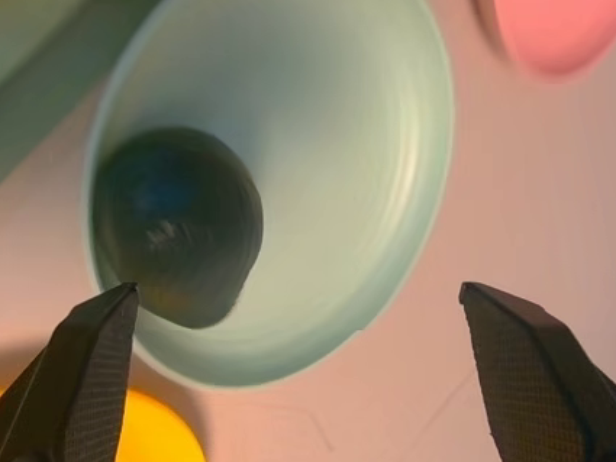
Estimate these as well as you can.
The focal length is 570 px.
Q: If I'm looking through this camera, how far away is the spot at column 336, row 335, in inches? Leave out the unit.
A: 12.1
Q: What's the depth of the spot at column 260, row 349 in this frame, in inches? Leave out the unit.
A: 11.0
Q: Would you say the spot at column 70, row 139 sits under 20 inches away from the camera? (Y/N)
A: Y.
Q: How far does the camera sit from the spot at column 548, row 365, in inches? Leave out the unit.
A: 3.7
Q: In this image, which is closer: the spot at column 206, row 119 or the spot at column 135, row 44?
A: spot at column 135, row 44
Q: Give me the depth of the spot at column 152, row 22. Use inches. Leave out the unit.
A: 7.6
